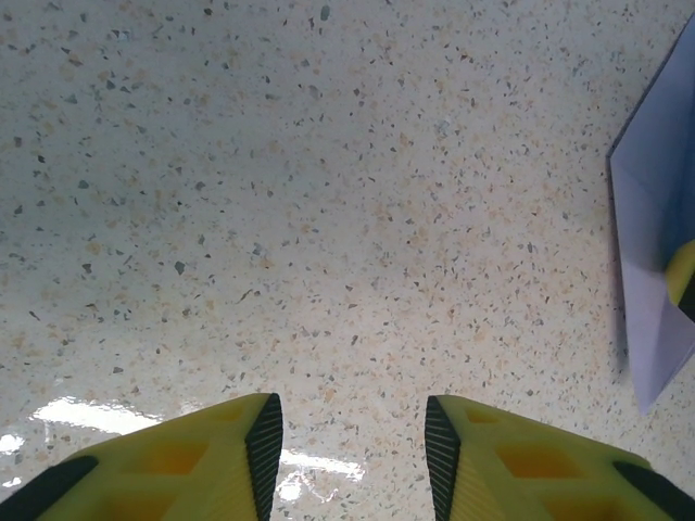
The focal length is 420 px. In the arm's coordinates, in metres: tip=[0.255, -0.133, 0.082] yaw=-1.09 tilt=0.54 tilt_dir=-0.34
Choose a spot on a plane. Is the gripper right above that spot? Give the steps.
Plane: pixel (652, 250)
Spot straight below the gripper: (275, 330)
Offset right in the image ≈ 0.213 m
Offset up in the image ≈ 0.023 m
Image right, in the arm's axes = (cos(yaw), sin(yaw)) = (cos(-1.09), sin(-1.09)) = (0.462, -0.887)
Image up, in the arm's axes = (-sin(yaw), cos(yaw)) = (0.887, 0.462)
Move = offset right × image right + offset up × image up = 0.213 × (0.462, -0.887) + 0.023 × (0.887, 0.462) = (0.119, -0.178) m
Target = tip + move = (0.255, -0.133) + (0.119, -0.178) = (0.374, -0.311) m
Distance to move = √(0.119² + (-0.178)²) = 0.214 m
Lined up (within 0.02 m)? 0.214 ≥ 0.02, so no
